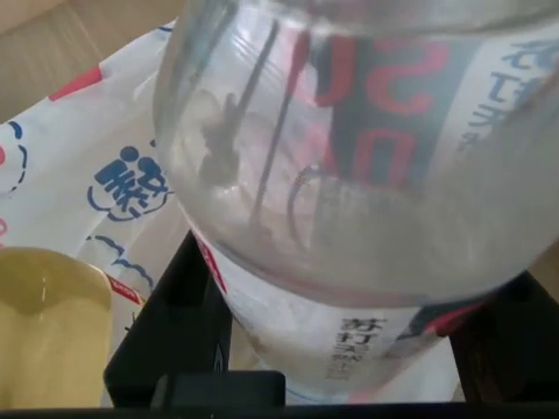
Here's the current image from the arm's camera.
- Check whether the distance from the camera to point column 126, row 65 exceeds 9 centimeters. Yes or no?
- Yes.
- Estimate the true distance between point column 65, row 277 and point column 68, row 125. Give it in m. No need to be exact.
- 0.09 meters.
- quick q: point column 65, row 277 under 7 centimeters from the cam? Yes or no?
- No.
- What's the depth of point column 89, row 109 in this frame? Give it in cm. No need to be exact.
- 17 centimeters.
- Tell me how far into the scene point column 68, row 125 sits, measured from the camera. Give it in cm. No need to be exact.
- 16 centimeters.
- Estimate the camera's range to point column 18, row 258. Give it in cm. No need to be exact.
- 10 centimeters.
